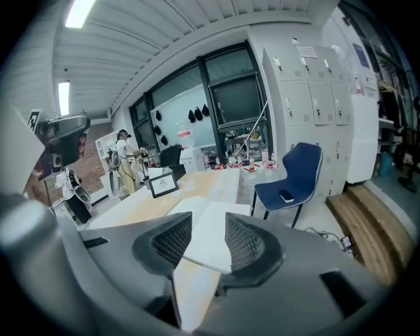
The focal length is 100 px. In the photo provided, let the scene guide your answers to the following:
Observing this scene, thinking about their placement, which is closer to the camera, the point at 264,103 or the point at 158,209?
the point at 158,209

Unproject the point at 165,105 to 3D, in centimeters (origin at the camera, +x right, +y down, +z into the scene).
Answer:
(-101.6, -145.0, 208.0)

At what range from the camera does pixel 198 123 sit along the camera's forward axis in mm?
1950

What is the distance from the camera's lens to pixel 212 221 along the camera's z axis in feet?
0.921

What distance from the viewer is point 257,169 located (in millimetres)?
1191

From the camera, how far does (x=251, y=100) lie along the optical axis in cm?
152.4

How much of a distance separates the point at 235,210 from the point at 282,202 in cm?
60.6

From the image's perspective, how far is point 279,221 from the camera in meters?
0.869

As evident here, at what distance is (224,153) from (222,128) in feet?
1.744

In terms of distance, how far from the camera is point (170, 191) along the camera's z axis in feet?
1.764

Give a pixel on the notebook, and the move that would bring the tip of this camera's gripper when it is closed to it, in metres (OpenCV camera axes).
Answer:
[211, 232], offset (0.017, 0.132, 0.139)

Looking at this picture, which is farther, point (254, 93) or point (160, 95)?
point (160, 95)

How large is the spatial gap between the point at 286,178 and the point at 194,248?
1.119 meters

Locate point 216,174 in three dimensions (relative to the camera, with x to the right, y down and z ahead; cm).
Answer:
(5.8, 6.1, 63.5)

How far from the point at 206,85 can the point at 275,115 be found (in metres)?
1.280

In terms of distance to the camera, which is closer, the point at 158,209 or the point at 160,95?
the point at 158,209

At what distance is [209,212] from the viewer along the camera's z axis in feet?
1.070

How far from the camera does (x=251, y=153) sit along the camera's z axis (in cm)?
199.4
